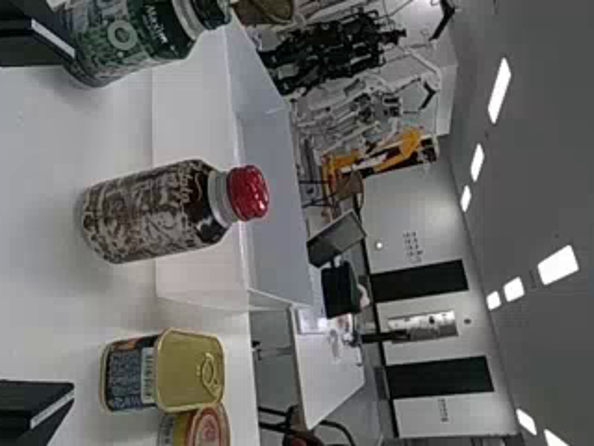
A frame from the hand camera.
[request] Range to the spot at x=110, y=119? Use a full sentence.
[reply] In this image, the depth of the spot at x=110, y=119 is roughly 34.3cm.
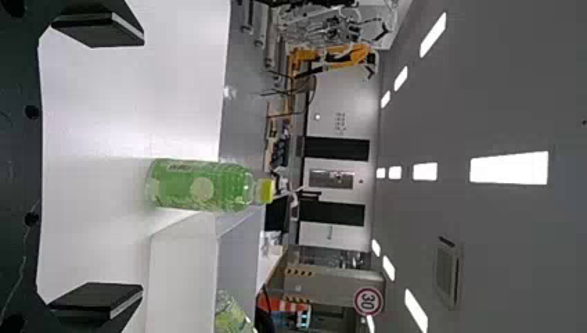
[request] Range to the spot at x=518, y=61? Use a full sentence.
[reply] In this image, the depth of the spot at x=518, y=61 is roughly 285.6cm.
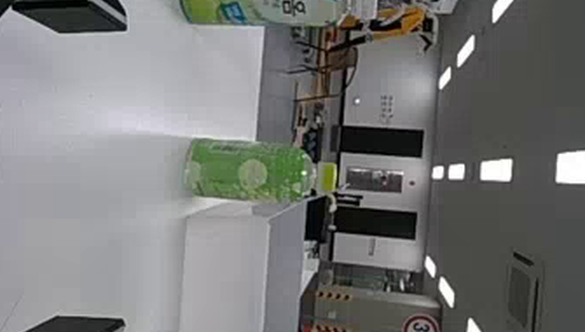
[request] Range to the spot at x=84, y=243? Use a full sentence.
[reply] In this image, the depth of the spot at x=84, y=243 is roughly 26.1cm.
